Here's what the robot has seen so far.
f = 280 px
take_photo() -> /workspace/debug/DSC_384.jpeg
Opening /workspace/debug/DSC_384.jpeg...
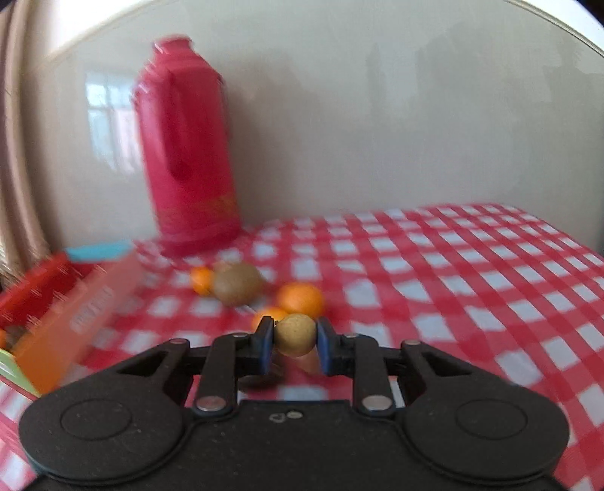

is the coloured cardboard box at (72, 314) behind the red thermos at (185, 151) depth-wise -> No.
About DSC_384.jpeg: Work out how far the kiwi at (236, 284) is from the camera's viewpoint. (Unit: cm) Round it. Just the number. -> 27
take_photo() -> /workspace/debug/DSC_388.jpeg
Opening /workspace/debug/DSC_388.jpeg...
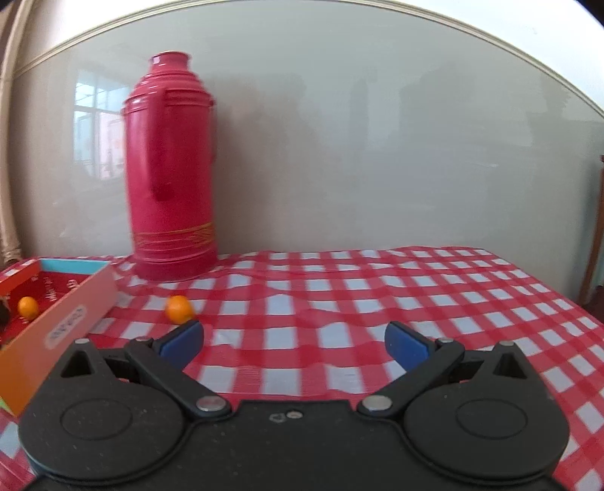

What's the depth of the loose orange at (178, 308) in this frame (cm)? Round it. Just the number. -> 29
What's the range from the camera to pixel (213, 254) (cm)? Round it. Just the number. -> 46
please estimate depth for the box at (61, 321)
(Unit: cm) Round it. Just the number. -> 21
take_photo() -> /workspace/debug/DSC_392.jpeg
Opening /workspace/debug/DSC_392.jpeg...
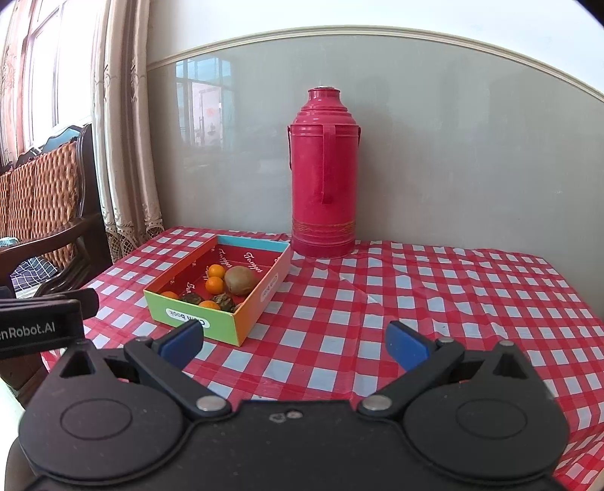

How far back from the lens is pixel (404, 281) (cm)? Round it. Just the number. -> 52
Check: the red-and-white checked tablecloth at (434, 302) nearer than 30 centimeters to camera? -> No.
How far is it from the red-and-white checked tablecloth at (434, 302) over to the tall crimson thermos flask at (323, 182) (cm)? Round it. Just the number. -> 31
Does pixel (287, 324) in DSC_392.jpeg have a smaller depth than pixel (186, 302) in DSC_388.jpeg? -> No.
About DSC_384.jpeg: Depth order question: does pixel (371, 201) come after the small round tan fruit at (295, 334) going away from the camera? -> Yes.
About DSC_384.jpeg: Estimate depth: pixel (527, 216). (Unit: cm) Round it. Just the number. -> 42
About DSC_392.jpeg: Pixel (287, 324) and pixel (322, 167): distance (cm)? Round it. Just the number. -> 30
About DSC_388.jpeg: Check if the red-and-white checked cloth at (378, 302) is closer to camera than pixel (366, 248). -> Yes.
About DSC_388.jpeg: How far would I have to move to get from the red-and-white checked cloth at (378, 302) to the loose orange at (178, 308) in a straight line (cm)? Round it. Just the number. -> 24
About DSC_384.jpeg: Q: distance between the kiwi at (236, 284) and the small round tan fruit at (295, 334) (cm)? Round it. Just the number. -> 16
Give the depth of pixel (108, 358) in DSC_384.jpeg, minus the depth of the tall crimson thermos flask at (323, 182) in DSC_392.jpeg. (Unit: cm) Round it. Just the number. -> -31
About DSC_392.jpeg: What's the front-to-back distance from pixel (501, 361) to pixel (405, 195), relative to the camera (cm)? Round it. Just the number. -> 59
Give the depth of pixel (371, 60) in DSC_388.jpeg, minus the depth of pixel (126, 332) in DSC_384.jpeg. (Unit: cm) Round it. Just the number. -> 19
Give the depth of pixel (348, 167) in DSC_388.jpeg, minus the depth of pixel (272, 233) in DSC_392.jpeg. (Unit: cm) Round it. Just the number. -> -23
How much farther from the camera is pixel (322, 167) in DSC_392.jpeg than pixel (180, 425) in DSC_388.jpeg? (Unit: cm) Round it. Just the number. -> 48
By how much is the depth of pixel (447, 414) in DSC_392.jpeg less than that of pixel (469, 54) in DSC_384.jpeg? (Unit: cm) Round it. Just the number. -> 34
